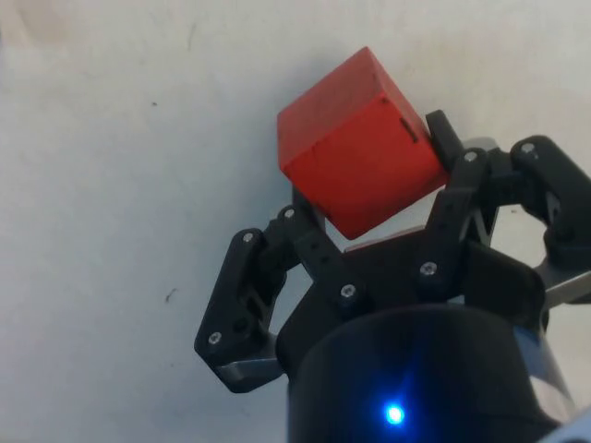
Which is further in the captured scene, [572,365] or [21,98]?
[572,365]

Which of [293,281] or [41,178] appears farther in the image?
[293,281]

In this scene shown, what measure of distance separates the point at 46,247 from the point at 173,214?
0.284ft

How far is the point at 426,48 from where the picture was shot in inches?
10.96

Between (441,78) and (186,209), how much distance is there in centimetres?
16.2

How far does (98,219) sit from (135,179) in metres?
0.039

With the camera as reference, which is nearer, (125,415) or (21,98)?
(21,98)

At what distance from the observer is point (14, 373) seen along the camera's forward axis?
0.424 meters

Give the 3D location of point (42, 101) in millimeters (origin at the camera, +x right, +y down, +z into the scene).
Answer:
(-134, -68, 298)

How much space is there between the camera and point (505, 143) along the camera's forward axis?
0.308 metres

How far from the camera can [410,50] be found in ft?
0.916

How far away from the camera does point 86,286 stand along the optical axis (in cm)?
37.2

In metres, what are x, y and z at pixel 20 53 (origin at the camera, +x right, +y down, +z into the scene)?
(-0.138, -0.089, 0.283)

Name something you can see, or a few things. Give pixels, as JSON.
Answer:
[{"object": "red block", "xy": [356, 146]}]

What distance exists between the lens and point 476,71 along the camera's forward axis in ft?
0.934

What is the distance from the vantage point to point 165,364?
0.415 m

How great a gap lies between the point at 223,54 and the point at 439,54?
10.7 cm

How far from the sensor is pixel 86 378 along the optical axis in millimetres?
426
